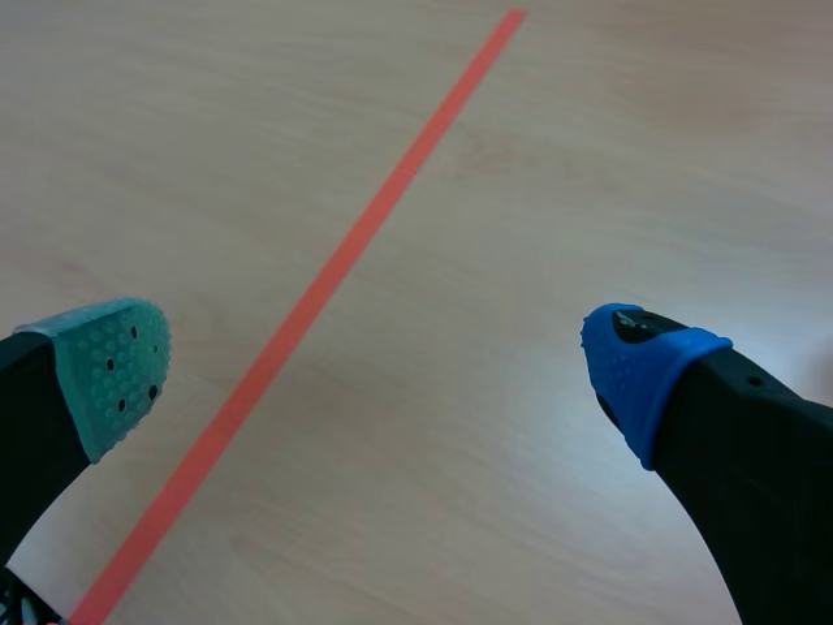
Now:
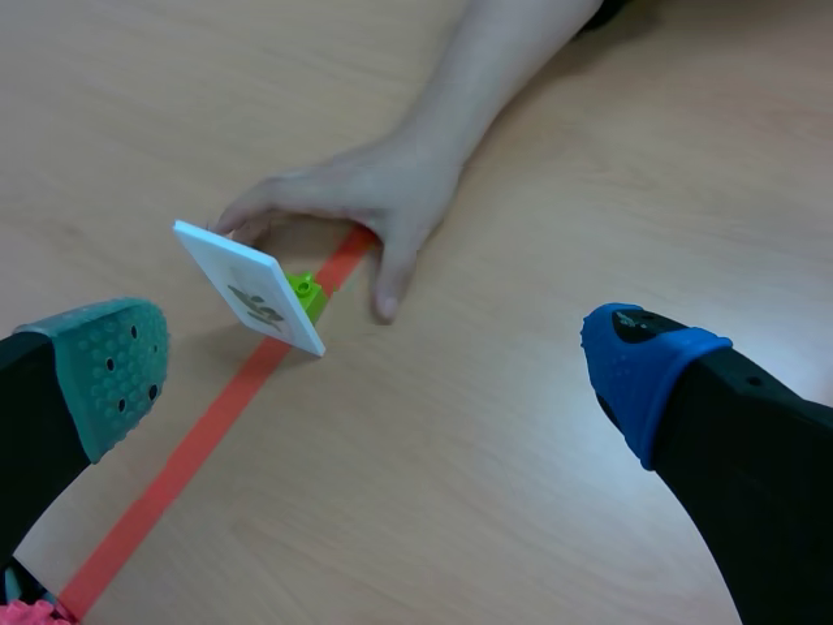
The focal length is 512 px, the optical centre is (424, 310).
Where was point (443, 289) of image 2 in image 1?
[424, 301]
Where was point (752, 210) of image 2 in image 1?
[720, 205]
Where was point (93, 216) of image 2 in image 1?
[88, 253]
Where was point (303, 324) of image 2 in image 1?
moved
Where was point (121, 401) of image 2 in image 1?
on the gripper
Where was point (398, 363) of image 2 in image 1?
[384, 376]
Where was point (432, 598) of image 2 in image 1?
[426, 600]
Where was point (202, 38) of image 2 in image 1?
[185, 75]
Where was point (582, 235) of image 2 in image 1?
[556, 240]
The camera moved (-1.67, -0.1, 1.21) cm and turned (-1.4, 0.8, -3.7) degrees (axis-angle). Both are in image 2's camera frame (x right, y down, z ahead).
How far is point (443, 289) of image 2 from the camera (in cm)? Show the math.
Match in image 1: (424, 301)
Lens distortion: small
With the camera's turn undone = (424, 301) rotated by (1.4, -0.8, 3.7) degrees = (418, 288)
Disparity in x = 418 - 443 = -25 px
Pixels from centre = 418 - 424 = -6 px
Depth = (focal length * move right - pixels from centre * move ahead) / disparity = (512 * (-1.67) - (-6) * 1.21) / (-25) = (-855.04 - (-7.26)) / (-25) = -847.78 / (-25) = 33.9 cm
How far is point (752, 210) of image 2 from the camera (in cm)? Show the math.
Match in image 1: (720, 205)
Lens distortion: small
With the camera's turn undone = (720, 205) rotated by (1.4, -0.8, 3.7) degrees = (718, 212)
Disparity in x = 718 - 752 = -34 px
Pixels from centre = 718 - 424 = 294 px
Depth = (focal length * move right - pixels from centre * move ahead) / disparity = (512 * (-1.67) - 294 * 1.21) / (-34) = (-855.04 - 355.74) / (-34) = -1210.78 / (-34) = 35.6 cm
